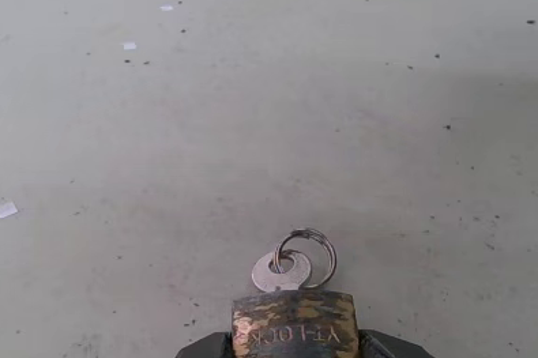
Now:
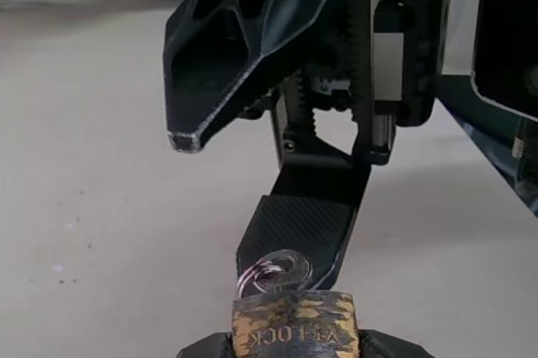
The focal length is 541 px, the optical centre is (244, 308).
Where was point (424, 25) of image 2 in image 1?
moved
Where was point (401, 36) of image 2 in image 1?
out of view
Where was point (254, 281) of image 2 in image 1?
moved
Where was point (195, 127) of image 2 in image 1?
moved
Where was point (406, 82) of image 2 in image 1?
moved
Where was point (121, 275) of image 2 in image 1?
[196, 65]
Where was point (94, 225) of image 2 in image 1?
[180, 7]
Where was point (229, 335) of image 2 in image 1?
on the gripper
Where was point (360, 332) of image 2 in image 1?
on the gripper
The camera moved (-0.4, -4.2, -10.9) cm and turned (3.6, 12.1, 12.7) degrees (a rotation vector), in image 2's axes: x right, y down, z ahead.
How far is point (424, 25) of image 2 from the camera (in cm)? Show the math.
Same point in image 1: it moved, so can't triangulate
Depth by eye ≈ 12.4 cm
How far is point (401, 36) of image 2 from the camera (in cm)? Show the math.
Same point in image 1: out of view, so can't triangulate
Depth by eye ≈ 12.6 cm
